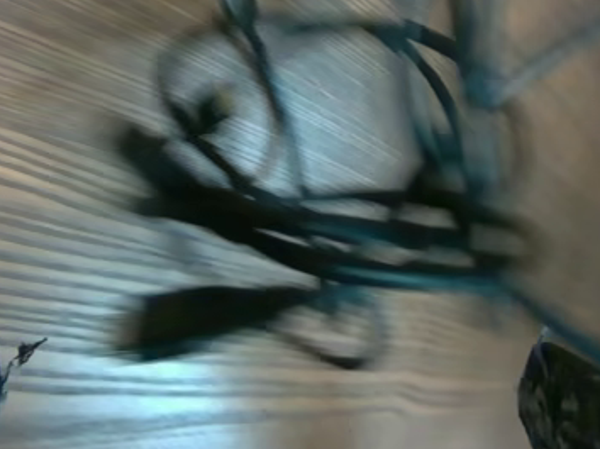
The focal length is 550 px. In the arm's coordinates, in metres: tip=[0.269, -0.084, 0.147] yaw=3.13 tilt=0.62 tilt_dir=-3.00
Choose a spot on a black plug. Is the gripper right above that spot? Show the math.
Black plug: at (188, 317)
Spot straight below the gripper: (29, 131)
Offset right in the picture: about 0.069 m
Offset up in the picture: about -0.120 m
Picture right, in the arm's axes = (cos(yaw), sin(yaw)) = (cos(3.13), sin(3.13)) = (-1.000, 0.012)
Picture up, in the arm's axes = (-sin(yaw), cos(yaw)) = (-0.012, -1.000)
Move = offset right * picture right + offset up * picture up = 0.069 * (-1.000, 0.012) + (-0.120) * (-0.012, -1.000) = (-0.068, 0.121) m
Target = tip + move = (0.269, -0.084) + (-0.068, 0.121) = (0.201, 0.037) m
Length of the move = sqrt((-0.068)^2 + 0.121^2) = 0.139 m
Lined up (within 0.02 m)? 0.139 >= 0.02, so no
